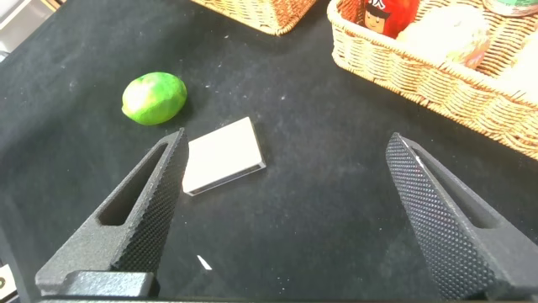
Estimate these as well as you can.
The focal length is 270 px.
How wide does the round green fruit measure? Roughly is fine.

approximately 80 mm

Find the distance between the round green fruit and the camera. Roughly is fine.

approximately 337 mm

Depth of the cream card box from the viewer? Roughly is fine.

approximately 312 mm

